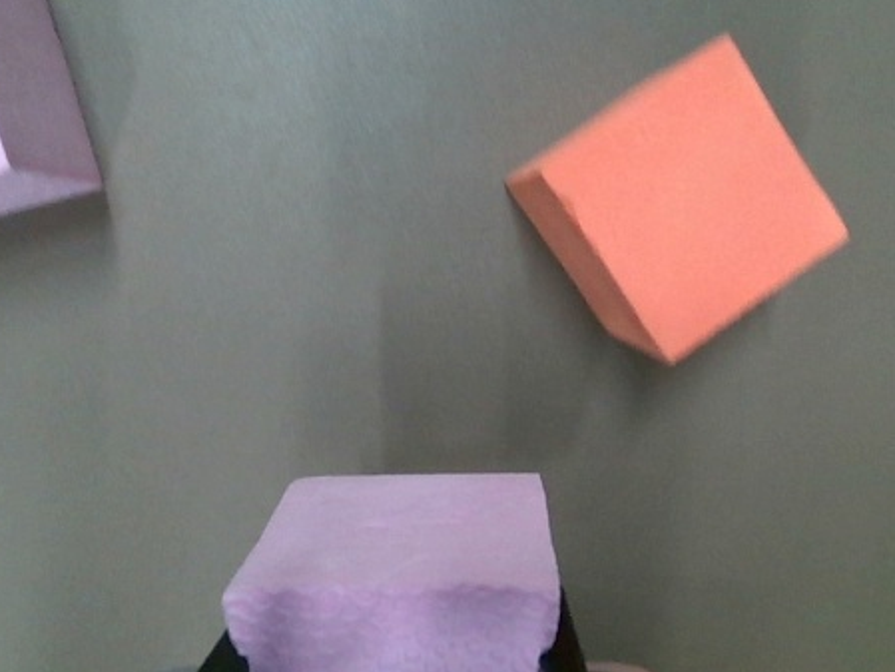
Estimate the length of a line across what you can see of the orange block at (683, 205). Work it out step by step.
Actual size: about 6.3 cm
Opposite edges: (613, 105), (753, 306)
Size in pixels = sqrt((753 - 613)^2 + (306 - 105)^2) = 245 px
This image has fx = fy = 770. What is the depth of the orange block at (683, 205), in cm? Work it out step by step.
Distance = focal length * actual size / size in pixels = 770 * 6.3 / 245 = 19.8 cm
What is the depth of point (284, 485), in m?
0.260
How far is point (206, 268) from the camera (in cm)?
25.0
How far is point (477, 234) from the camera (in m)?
0.254
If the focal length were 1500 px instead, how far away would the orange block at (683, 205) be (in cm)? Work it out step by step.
Distance = focal length * actual size / size in pixels = 1500 * 6.3 / 245 = 38.6 cm
